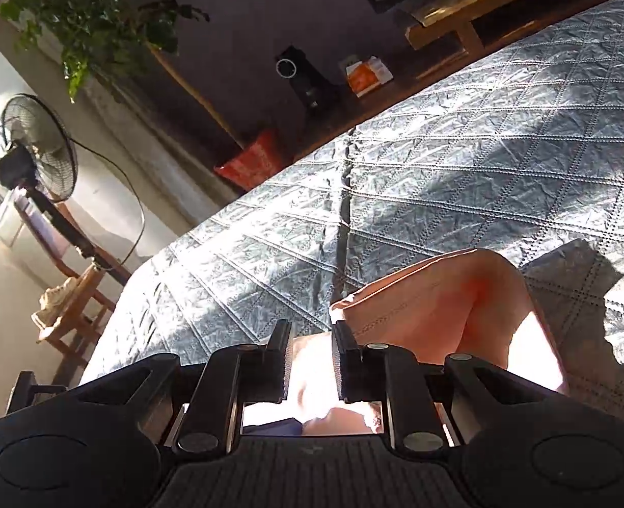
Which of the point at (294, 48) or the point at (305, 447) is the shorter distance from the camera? the point at (305, 447)
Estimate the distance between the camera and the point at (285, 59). roughly 107.8cm
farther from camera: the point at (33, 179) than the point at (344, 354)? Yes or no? yes
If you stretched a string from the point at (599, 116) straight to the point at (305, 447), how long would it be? roughly 35.8cm
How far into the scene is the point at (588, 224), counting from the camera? roughly 21.1cm
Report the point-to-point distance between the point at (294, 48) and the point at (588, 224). roughly 107.9cm
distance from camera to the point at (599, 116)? roughly 25.3cm
